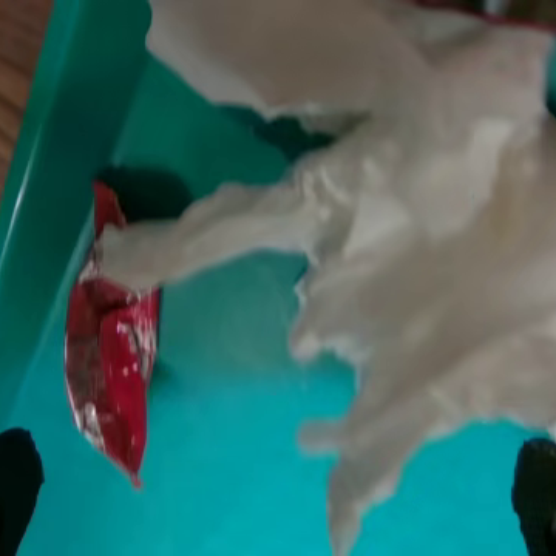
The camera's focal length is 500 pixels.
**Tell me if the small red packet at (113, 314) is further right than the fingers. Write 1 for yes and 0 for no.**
0

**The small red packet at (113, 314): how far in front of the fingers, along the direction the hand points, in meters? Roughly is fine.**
0.05

